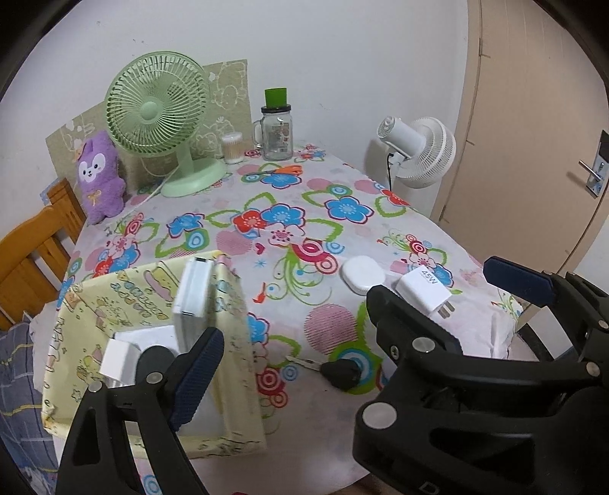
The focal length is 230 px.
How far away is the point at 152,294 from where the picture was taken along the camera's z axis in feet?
0.616

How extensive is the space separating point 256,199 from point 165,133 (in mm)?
221

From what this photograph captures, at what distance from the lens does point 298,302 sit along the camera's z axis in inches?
10.41

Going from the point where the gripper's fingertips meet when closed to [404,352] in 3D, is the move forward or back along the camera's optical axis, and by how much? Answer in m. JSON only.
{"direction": "back", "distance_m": 0.063}

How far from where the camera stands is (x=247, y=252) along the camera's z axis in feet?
1.046

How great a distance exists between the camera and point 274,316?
25.2cm

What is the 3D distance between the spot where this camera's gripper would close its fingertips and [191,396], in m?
0.074

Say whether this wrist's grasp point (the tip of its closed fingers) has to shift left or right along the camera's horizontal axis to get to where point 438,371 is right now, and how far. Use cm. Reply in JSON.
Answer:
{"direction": "right", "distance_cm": 3.7}

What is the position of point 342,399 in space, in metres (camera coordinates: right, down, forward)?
(0.034, 0.123, 0.191)

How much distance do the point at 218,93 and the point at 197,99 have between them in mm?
229

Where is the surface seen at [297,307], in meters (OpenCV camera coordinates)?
(-0.010, 0.047, 0.260)

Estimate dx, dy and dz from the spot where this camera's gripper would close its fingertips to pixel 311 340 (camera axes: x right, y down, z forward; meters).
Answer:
(0.005, 0.042, 0.102)

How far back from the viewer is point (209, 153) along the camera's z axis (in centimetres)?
56.2

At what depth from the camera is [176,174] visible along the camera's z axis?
472mm

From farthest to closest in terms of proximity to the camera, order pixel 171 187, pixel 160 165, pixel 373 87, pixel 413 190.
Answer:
pixel 413 190
pixel 373 87
pixel 160 165
pixel 171 187

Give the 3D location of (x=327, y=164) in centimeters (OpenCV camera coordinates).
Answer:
(5.1, -24.3, 52.3)

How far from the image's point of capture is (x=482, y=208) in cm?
95.3

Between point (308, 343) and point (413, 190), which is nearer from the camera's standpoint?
point (308, 343)

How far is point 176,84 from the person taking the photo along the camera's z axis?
256mm

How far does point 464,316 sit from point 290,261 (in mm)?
239

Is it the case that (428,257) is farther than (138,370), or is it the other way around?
(428,257)

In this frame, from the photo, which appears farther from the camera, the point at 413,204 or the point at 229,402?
the point at 413,204

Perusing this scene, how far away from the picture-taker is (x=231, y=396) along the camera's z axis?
10.9 centimetres

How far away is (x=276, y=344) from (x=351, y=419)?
106mm

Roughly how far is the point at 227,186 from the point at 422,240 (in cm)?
39.3

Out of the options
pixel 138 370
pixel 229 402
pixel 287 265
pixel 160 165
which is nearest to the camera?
pixel 229 402

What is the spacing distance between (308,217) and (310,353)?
224 mm
